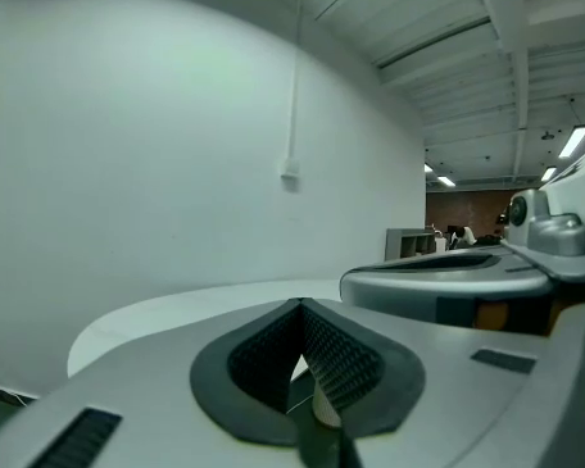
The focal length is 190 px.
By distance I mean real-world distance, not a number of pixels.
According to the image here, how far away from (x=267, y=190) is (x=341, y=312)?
874 millimetres

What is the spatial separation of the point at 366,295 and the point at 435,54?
1.987m

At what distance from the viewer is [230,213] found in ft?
2.744

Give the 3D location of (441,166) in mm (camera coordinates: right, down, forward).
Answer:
(3693, -1566, 3847)

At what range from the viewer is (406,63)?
3.820 feet

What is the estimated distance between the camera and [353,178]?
4.119 ft

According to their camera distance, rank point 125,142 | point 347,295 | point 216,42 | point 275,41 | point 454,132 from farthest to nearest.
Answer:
point 454,132 → point 275,41 → point 216,42 → point 125,142 → point 347,295

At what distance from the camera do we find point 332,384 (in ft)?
0.280

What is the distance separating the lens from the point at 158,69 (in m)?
0.549

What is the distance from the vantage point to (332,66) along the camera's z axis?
3.496 feet

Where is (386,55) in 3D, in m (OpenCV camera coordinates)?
(0.873, -1.596, 1.207)

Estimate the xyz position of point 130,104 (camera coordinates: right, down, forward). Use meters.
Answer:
(-0.657, -0.491, 0.529)

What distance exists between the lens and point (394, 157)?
61.40 inches

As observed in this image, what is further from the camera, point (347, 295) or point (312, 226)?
point (312, 226)

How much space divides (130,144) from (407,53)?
2.139 metres

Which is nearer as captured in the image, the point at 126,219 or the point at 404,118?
the point at 126,219

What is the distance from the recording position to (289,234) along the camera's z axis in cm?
101.6

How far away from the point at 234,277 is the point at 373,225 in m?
1.082

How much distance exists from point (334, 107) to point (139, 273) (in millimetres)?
1419

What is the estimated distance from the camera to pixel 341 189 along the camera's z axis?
1200 millimetres

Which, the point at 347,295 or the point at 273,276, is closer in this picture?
the point at 347,295

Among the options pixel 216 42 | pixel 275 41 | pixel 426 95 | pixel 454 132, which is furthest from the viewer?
pixel 454 132

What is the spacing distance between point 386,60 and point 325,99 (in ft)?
3.337
